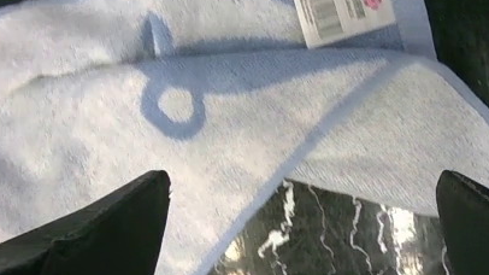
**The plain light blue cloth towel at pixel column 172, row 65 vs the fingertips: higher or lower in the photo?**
Higher.

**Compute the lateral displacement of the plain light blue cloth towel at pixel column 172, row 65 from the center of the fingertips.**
Left by 0.07 metres.

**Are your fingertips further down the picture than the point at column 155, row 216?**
No.

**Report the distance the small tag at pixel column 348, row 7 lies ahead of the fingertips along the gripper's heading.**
Approx. 0.13 metres.

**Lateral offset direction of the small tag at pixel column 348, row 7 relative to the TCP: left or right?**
Right.

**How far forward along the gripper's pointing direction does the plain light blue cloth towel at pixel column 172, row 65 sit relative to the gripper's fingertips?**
Approx. 0.11 metres.

